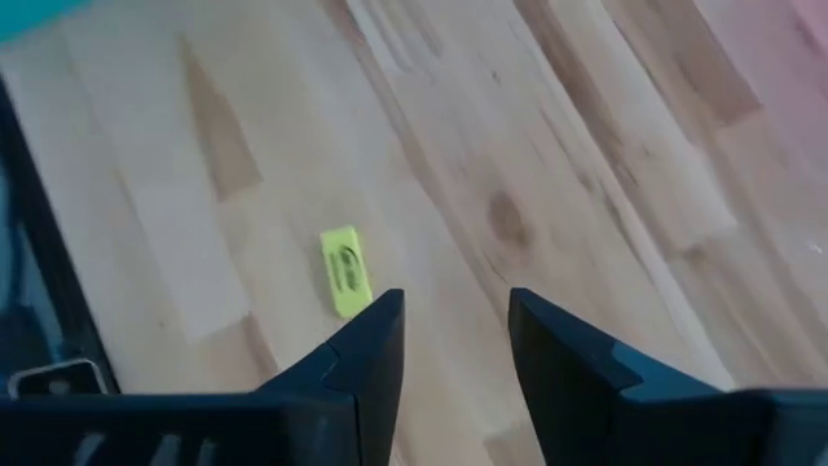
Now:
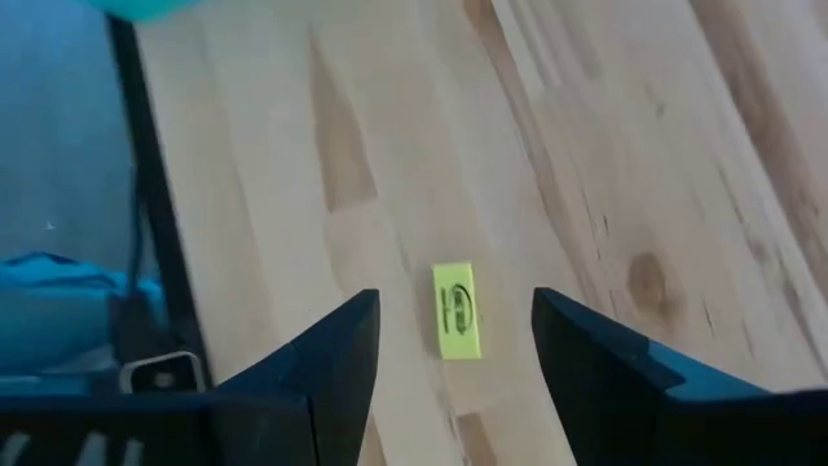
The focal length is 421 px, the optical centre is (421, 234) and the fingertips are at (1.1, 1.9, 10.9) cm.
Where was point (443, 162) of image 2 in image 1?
[318, 141]
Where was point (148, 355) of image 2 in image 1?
[35, 365]
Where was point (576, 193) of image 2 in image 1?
[436, 152]
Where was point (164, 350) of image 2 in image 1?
[57, 359]
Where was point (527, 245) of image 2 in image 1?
[401, 203]
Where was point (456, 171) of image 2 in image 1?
[331, 147]
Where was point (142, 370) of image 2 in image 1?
[33, 380]
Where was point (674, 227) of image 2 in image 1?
[519, 168]
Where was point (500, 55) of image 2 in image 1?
[358, 43]
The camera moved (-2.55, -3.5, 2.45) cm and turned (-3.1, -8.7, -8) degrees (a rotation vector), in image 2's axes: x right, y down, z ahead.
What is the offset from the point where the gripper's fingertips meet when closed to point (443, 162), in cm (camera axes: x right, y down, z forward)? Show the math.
Match in image 1: (318, 141)
Lens distortion: small
Without the rotation = (318, 141) rotated by (3.1, 8.7, 8) degrees = (398, 110)
Shift in y = 110 - 162 = -52 px
Pixels from centre = 110 - 234 = -124 px
Depth = (focal length * move down - pixels from centre * move ahead) / shift = (421 * (-3.5) - (-124) * 2.45) / (-52) = (-1473.5 - (-303.8)) / (-52) = -1169.7 / (-52) = 22.5 cm
Right of the camera = (x - centre x) * depth / focal length = (443 - 421) * 22.5 / 421 = 1.2 cm
Down from the camera = (y - centre y) * depth / focal length = (162 - 234) * 22.5 / 421 = -3.8 cm
Offset = (right, down, depth) - fingertips = (1.2, -3.8, 22.5) - (1.1, 1.9, 10.9) = (0.1, -5.7, 11.6) cm
If I closed now, would that point be between the fingertips? no
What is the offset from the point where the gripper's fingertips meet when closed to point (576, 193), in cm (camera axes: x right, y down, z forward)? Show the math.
Match in image 1: (436, 152)
Lens distortion: small
Without the rotation = (436, 152) rotated by (3.1, 8.7, 8) degrees = (515, 134)
Shift in x = 515 - 576 = -61 px
Pixels from centre = 515 - 421 = 94 px
Depth = (focal length * move right - pixels from centre * move ahead) / shift = (421 * (-2.55) - 94 * 2.45) / (-61) = (-1073.55 - 230.3) / (-61) = -1303.85 / (-61) = 21.4 cm
Right of the camera = (x - centre x) * depth / focal length = (576 - 421) * 21.4 / 421 = 7.9 cm
Down from the camera = (y - centre y) * depth / focal length = (193 - 234) * 21.4 / 421 = -2.1 cm
Offset = (right, down, depth) - fingertips = (7.9, -2.1, 21.4) - (1.1, 1.9, 10.9) = (6.8, -4.0, 10.5) cm
If I closed now, would that point be between the fingertips? no
